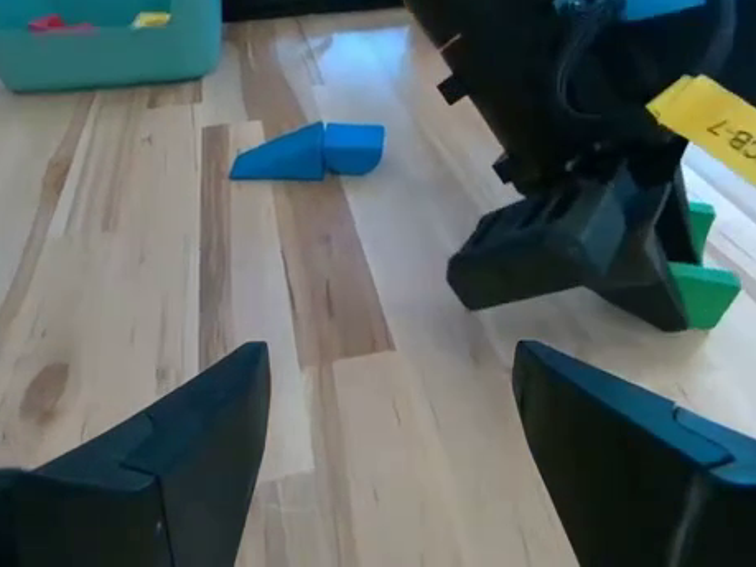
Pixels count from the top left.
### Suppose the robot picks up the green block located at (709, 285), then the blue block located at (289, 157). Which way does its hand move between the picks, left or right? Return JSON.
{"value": "left"}

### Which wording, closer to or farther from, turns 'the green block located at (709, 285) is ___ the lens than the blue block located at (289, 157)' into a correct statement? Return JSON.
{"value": "closer to"}

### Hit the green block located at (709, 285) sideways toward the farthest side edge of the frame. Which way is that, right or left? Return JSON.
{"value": "left"}

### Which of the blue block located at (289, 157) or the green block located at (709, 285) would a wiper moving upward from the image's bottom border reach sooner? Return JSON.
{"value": "the green block"}

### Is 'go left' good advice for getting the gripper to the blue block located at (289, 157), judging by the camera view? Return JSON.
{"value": "yes"}

